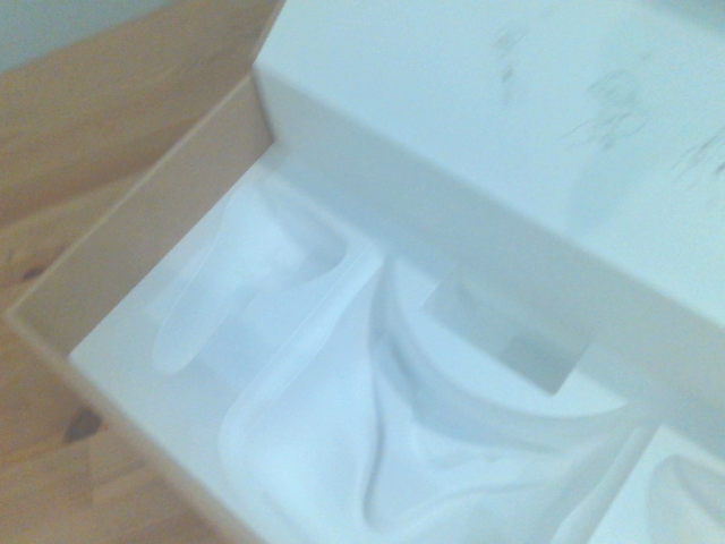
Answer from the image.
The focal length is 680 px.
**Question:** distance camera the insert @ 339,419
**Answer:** about 43.1 cm

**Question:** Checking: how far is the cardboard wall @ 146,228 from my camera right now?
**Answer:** about 48.4 cm

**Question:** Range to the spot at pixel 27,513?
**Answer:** about 44.6 cm

